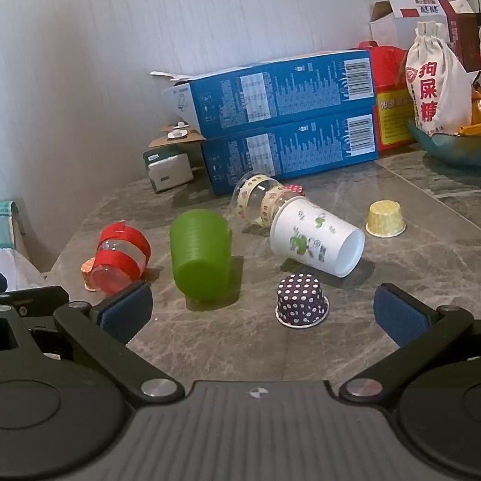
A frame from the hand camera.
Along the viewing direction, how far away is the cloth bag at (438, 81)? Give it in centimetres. 45.6cm
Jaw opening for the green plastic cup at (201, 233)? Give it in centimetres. 6.1cm
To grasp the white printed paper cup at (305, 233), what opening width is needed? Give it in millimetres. 57mm
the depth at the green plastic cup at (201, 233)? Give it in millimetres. 354mm
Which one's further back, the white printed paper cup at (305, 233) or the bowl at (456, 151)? the bowl
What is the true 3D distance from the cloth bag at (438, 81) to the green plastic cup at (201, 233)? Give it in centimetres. 40.2cm
